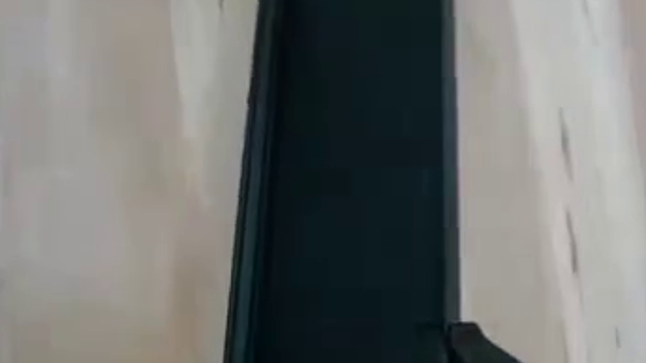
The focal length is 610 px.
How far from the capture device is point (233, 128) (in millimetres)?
183

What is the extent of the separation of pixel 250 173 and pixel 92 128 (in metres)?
0.042

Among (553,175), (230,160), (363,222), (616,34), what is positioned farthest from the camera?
(616,34)

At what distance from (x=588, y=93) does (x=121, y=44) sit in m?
0.182

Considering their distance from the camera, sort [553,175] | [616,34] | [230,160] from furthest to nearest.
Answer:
[616,34] > [553,175] > [230,160]

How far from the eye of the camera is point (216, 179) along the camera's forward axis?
6.99 inches

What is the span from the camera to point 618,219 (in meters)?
0.240

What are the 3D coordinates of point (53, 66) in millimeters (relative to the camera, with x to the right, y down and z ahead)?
(-69, -29, 167)

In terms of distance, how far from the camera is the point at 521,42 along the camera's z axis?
23.9 cm

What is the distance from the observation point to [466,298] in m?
0.202

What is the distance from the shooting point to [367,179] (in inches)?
6.29

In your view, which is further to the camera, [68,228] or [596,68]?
[596,68]

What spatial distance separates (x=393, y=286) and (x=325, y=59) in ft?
0.239

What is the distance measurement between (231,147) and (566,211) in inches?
5.21

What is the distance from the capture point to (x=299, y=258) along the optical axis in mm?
157

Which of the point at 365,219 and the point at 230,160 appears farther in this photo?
the point at 230,160

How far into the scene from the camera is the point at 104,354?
6.09 inches

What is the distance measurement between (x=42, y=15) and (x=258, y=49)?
0.057 m

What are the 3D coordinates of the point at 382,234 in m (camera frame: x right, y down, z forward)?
(0.015, 0.013, 0.151)

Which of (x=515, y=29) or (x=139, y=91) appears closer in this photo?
(x=139, y=91)

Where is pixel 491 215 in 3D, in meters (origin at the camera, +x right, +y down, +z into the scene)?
(0.061, 0.012, 0.214)

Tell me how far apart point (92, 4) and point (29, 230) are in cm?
6.3

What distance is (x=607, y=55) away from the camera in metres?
0.259
